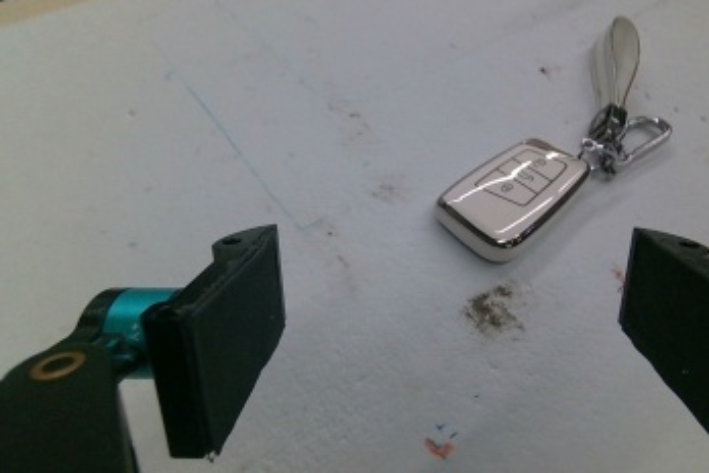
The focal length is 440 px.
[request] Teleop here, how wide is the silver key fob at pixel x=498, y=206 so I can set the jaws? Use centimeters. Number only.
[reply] 3.9
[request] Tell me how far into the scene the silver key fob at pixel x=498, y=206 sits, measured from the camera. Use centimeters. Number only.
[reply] 18.4
